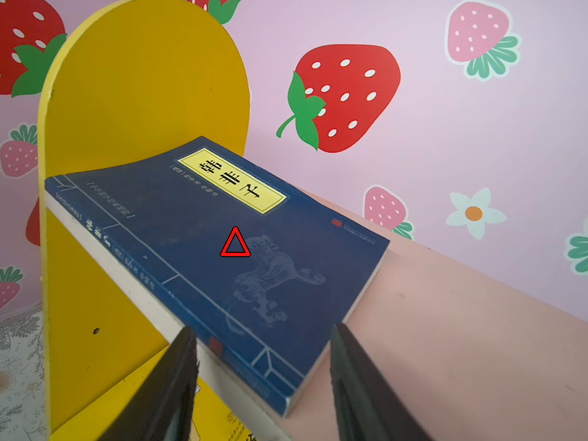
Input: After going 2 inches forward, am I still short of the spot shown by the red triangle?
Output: Yep.
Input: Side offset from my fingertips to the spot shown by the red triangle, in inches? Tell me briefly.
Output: 0.6 inches left or so.
